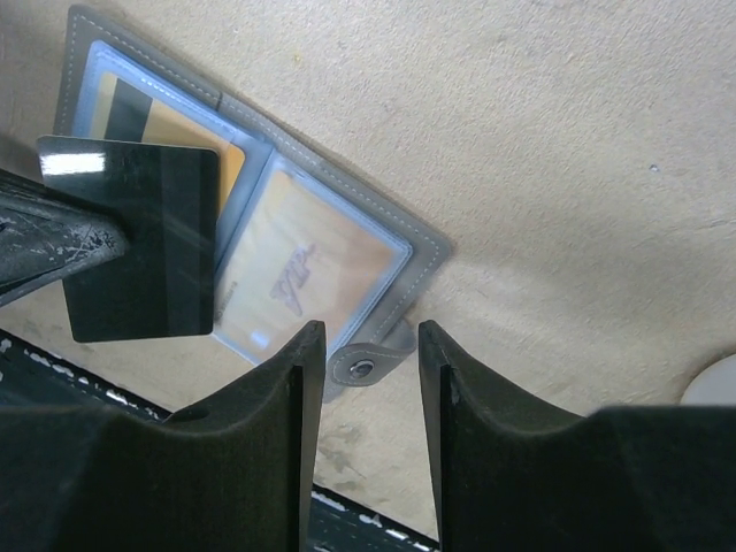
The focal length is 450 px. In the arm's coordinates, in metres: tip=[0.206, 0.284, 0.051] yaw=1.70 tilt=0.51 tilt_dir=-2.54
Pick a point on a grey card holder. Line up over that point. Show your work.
Grey card holder: pixel (384, 339)
Where the gripper would land: (393, 286)
Error right in the image: about -0.005 m
Error up in the image: about -0.028 m
Image right, in the arm's axes = (cos(yaw), sin(yaw)) = (cos(1.70), sin(1.70)) = (-0.129, 0.992)
Image up, in the arm's axes = (-sin(yaw), cos(yaw)) = (-0.992, -0.129)
Move = error right * image right + error up * image up = -0.005 * (-0.129, 0.992) + (-0.028) * (-0.992, -0.129) = (0.028, -0.001) m
New position = tip + move = (0.206, 0.284) + (0.028, -0.001) = (0.234, 0.283) m
Length of the move = sqrt(0.028^2 + (-0.001)^2) = 0.028 m
Already lined up (within 0.02 m)? 0.028 >= 0.02, so no
